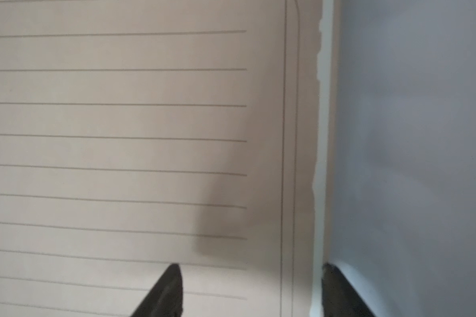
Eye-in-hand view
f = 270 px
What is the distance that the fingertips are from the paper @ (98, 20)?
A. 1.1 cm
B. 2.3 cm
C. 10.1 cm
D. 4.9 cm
C
